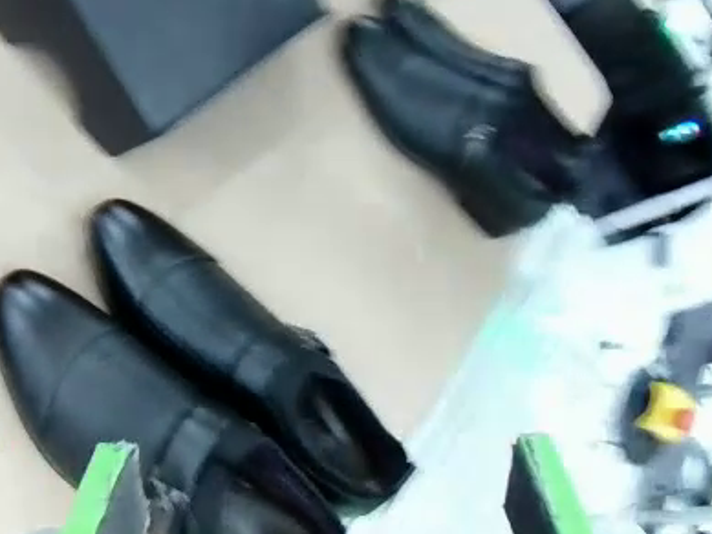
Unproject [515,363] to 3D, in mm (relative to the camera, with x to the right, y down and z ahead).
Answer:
(212, 127, 858)

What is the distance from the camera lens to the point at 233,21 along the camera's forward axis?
1.500 feet

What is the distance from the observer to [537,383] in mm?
873

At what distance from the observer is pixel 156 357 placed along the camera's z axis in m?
0.378

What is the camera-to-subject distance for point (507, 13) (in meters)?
0.835

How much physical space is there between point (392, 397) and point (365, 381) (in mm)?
31

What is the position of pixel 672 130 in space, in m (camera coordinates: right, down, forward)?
(1.368, -0.586, 2.607)

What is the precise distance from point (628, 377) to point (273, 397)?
29.72 inches

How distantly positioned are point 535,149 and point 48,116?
17.16 inches

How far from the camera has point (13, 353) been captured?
0.345m

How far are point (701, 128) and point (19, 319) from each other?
280.8 cm

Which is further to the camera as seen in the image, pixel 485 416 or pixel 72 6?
pixel 485 416

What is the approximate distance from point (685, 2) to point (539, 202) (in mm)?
1529

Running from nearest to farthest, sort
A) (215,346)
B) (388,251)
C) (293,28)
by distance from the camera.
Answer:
(215,346), (293,28), (388,251)

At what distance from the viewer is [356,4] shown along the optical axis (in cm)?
65.2

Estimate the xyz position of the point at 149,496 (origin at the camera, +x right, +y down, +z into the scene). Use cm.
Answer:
(-11.3, 12.7, 34.0)

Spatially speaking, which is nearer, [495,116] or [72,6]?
[72,6]

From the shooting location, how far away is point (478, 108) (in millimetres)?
601

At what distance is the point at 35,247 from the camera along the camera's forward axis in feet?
1.307

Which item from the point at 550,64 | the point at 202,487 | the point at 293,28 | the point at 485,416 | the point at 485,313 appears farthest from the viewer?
the point at 550,64

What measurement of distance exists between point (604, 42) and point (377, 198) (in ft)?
4.976

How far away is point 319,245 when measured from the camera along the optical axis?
0.539m

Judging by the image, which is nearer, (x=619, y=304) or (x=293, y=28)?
(x=293, y=28)
